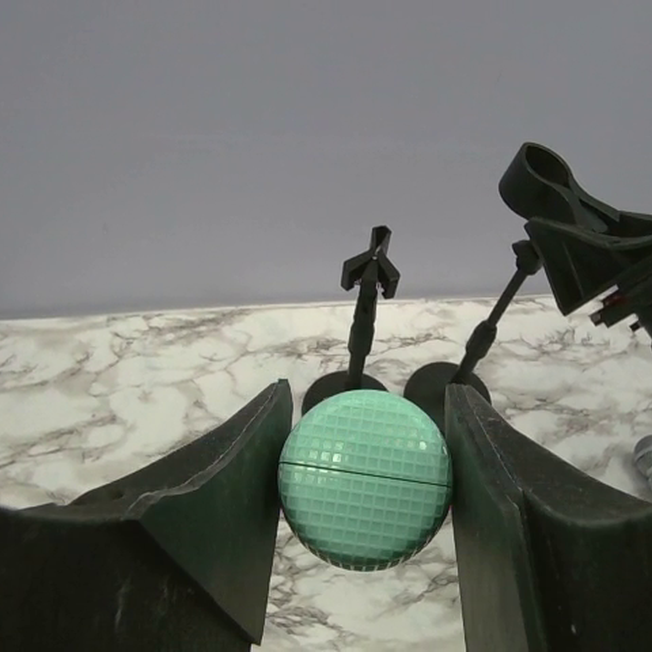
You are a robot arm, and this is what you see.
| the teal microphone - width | 3.6 cm |
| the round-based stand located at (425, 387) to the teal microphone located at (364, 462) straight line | 55.2 cm |
